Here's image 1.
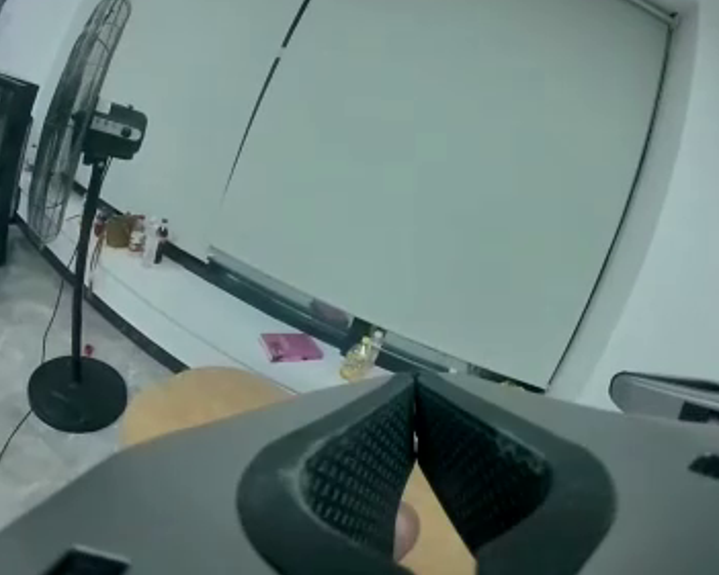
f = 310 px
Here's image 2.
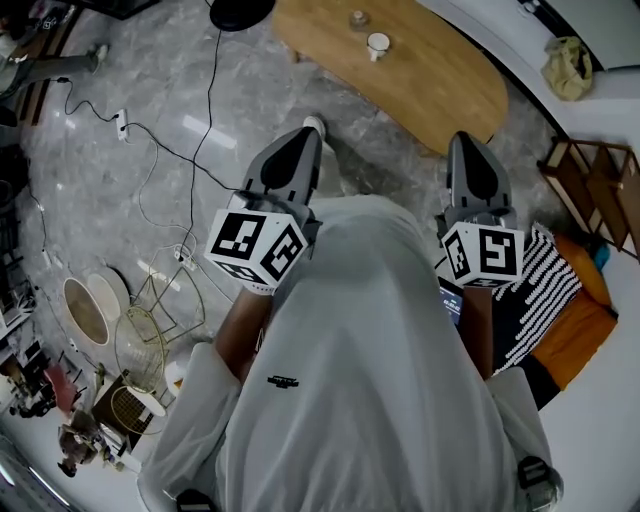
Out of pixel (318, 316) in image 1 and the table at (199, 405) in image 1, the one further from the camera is pixel (318, 316) in image 1.
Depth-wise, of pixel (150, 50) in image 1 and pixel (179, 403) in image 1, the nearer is pixel (179, 403) in image 1.
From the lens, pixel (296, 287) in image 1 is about 141 centimeters away.
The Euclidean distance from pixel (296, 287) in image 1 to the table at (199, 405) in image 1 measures 69 centimeters.
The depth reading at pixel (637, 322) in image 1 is 92 centimeters.
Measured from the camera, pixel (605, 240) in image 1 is 107 centimeters away.
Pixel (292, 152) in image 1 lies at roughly 129 centimeters from the camera.
